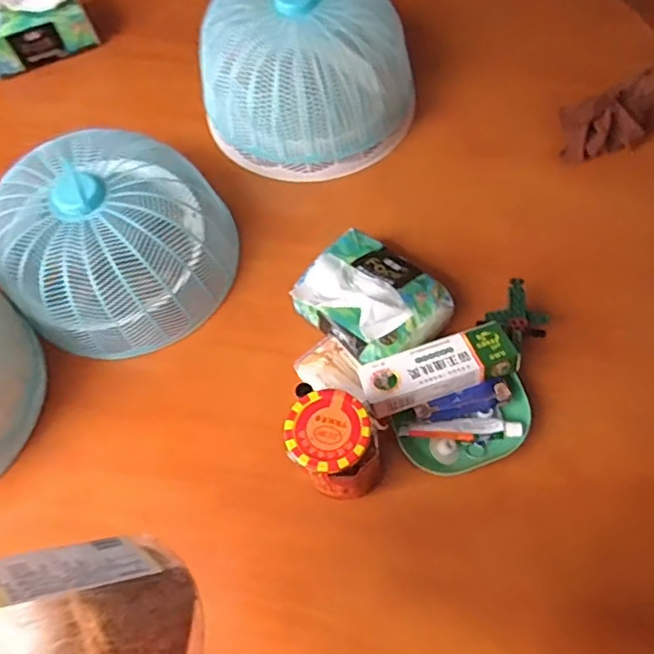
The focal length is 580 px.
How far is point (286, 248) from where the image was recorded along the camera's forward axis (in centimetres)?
67.6

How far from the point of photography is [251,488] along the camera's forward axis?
0.54 m

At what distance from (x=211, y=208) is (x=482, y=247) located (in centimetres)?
29.1

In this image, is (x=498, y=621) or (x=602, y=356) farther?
(x=602, y=356)

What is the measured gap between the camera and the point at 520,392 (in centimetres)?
52.9

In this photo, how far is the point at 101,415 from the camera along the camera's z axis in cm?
59.8

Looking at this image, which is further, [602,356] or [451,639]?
[602,356]

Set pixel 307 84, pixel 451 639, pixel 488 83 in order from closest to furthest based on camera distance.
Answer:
pixel 451 639
pixel 307 84
pixel 488 83

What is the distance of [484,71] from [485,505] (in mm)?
502

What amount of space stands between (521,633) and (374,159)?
20.75 inches

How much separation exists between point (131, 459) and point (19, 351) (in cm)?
14.8

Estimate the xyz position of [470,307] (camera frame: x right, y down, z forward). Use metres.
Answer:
(0.153, -0.020, 0.609)

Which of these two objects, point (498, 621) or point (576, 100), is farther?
point (576, 100)

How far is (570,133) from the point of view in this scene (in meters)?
0.65

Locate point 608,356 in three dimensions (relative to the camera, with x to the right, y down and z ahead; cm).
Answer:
(28.2, 2.9, 55.6)

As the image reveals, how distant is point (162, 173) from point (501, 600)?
1.733 feet

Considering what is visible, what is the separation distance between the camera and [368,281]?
570mm

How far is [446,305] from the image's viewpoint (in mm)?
563

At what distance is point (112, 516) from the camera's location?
0.55 meters

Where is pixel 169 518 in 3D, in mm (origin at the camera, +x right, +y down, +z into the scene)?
(-144, 178, 542)

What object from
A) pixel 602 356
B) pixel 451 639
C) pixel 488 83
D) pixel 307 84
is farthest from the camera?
pixel 488 83

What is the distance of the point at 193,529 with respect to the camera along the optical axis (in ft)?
1.75

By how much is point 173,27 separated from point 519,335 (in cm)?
60.6
